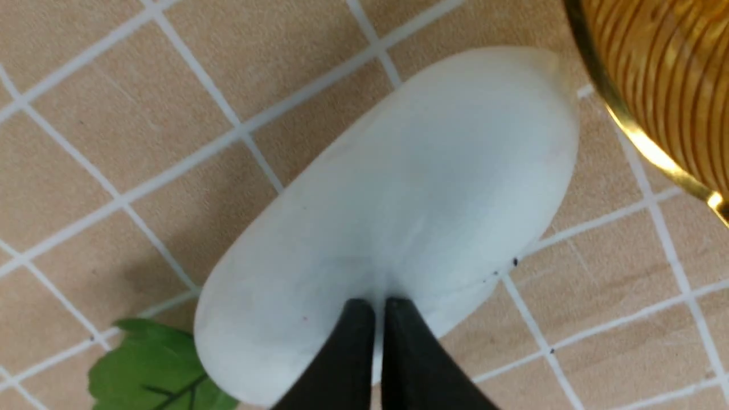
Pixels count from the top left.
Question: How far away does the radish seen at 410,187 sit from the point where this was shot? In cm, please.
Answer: 11.3 cm

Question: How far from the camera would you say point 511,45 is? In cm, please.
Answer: 13.8 cm

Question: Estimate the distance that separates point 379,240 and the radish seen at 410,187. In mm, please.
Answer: 14 mm

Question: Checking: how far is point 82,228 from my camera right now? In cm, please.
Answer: 17.4 cm

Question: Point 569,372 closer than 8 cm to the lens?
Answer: no

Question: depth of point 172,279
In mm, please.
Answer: 180 mm

